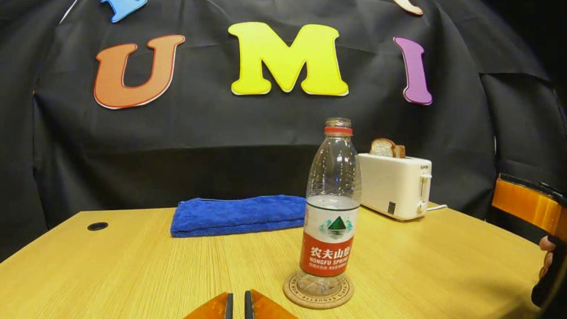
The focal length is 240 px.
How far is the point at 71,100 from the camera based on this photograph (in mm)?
473

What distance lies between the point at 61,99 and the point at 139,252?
64.4 cm

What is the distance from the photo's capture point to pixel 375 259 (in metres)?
0.31

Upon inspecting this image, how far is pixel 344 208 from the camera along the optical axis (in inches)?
8.41

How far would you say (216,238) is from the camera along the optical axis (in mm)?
378

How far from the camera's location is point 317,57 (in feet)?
2.04

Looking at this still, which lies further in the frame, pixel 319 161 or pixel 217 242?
pixel 217 242

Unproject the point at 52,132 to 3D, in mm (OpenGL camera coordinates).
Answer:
(-710, 149, -455)

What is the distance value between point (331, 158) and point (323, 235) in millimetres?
86

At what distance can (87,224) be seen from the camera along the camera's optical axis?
0.38 meters

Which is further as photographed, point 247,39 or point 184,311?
point 247,39

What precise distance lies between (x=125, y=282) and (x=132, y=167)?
1.374 feet

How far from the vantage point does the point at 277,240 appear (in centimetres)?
38.0

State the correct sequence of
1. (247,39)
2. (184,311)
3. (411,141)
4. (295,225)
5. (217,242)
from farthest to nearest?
(411,141), (247,39), (295,225), (217,242), (184,311)

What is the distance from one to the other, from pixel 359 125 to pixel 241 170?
36.4 cm

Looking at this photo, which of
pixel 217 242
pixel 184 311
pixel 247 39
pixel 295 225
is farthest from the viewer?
pixel 247 39

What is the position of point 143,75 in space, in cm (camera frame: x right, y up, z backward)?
(-38.7, 30.3, -54.9)

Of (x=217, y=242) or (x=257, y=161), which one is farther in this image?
(x=257, y=161)

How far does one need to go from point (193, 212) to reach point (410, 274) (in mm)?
424

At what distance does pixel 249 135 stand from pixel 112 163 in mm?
394

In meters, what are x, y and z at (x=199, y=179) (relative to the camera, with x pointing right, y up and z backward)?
(-0.217, -0.057, -0.568)

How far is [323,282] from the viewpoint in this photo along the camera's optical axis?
22.3 centimetres

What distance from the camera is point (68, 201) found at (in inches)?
18.66
